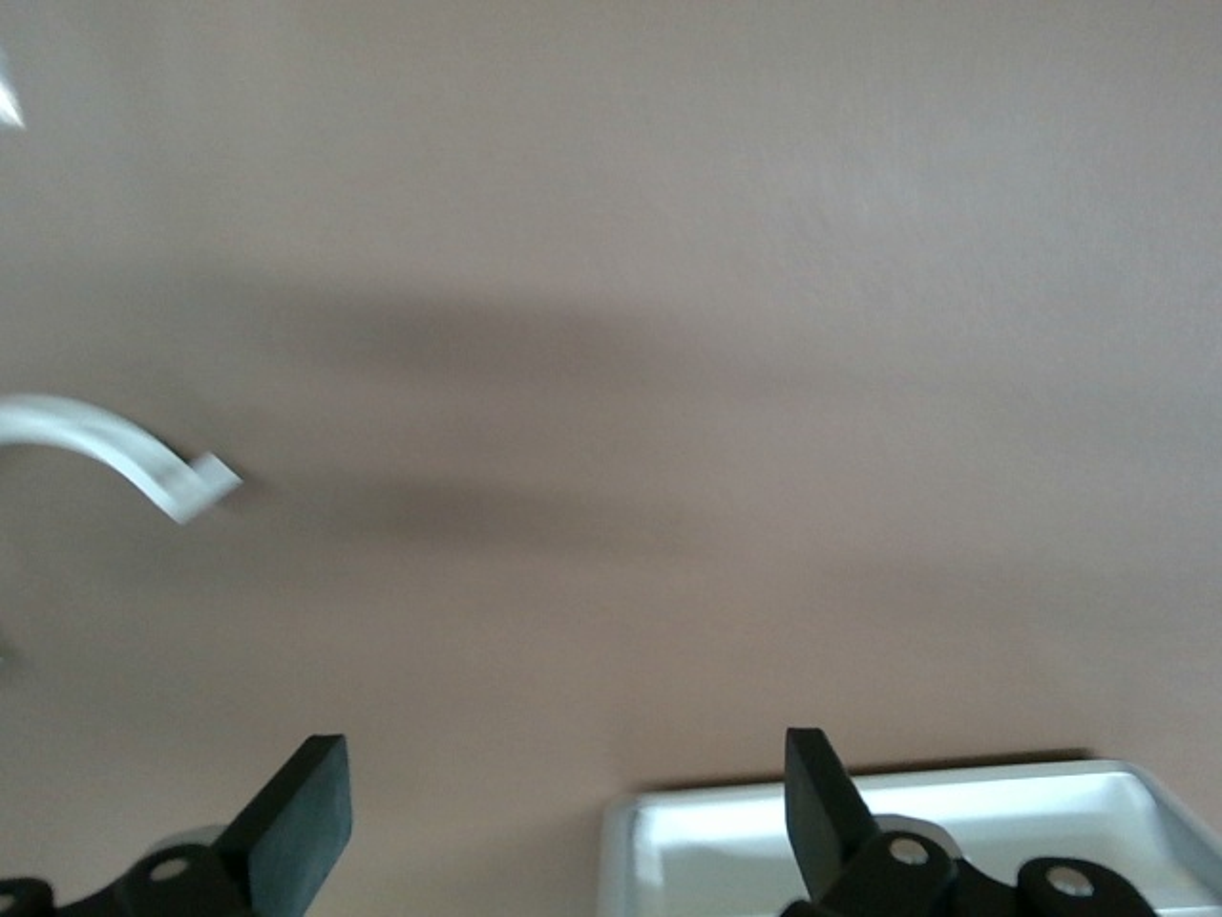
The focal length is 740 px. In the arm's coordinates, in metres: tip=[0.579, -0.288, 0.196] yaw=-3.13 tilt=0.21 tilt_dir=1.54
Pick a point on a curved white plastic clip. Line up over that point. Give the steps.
Curved white plastic clip: at (184, 488)
Spot straight below the gripper: (598, 472)
Gap right in the image: about -0.198 m
Gap up in the image: about 0.000 m
Image right, in the arm's axes = (cos(yaw), sin(yaw)) = (cos(-3.13), sin(-3.13)) = (-1.000, -0.012)
Image up, in the arm's axes = (-sin(yaw), cos(yaw)) = (0.012, -1.000)
Move = gap right * image right + gap up * image up = -0.198 * (-1.000, -0.012) + 0.000 * (0.012, -1.000) = (0.198, 0.002) m
New position = tip + move = (0.579, -0.288) + (0.198, 0.002) = (0.777, -0.286) m
Length of the move = sqrt(0.198^2 + 0.002^2) = 0.198 m
Already lined up (within 0.02 m)? 0.198 >= 0.02, so no
